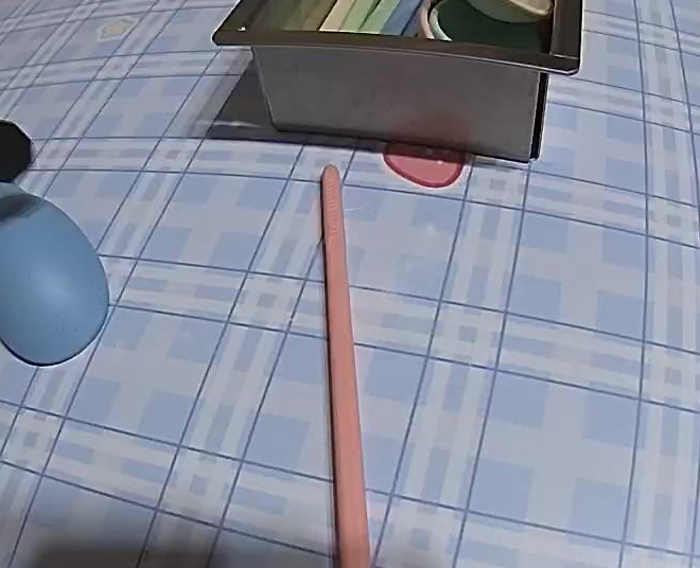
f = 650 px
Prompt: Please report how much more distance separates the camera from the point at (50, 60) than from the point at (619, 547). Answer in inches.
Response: about 6 inches

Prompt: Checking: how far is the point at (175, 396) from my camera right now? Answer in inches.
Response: about 6 inches

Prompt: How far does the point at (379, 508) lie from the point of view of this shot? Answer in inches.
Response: about 5 inches

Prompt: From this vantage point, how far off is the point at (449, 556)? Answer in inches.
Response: about 5 inches

